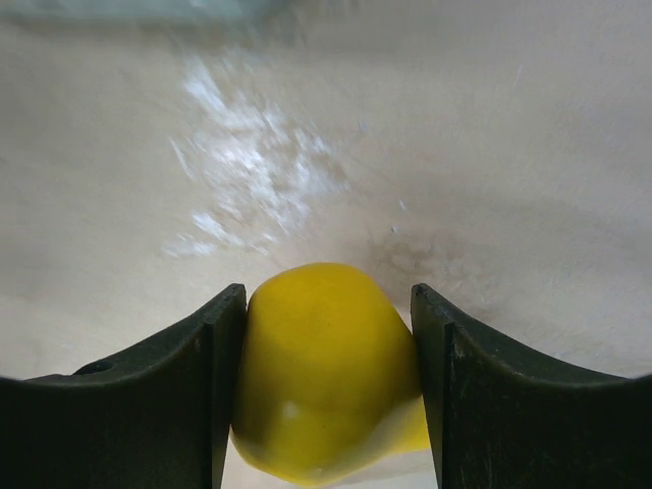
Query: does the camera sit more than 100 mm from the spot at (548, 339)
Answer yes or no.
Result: yes
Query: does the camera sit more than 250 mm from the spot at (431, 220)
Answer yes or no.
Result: no
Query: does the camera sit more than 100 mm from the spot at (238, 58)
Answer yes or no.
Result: yes
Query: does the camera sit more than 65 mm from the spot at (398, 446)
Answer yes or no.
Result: yes
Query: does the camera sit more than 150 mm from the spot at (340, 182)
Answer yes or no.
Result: yes
